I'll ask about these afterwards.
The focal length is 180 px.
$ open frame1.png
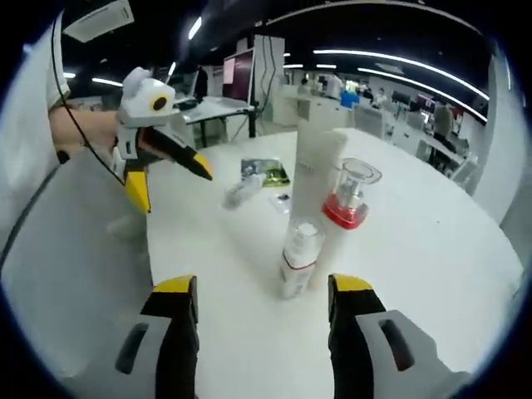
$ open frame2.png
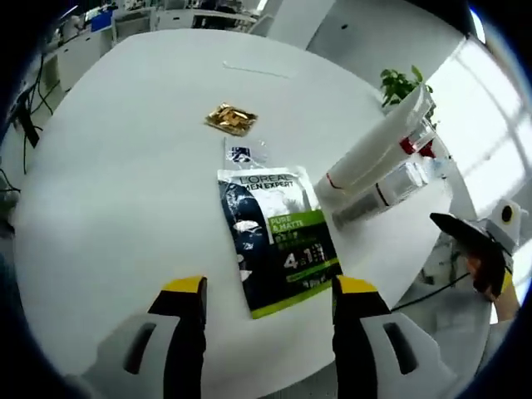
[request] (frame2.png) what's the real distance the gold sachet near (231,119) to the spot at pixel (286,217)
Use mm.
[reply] 164 mm
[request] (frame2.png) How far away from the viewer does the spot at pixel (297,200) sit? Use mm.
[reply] 210 mm
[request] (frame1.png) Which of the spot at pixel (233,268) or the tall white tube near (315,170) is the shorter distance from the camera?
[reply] The tall white tube near (315,170)
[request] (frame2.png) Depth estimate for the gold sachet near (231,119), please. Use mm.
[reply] 238 mm
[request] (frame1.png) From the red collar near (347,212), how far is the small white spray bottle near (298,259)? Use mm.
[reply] 60 mm
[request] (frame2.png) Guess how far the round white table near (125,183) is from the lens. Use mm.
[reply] 145 mm
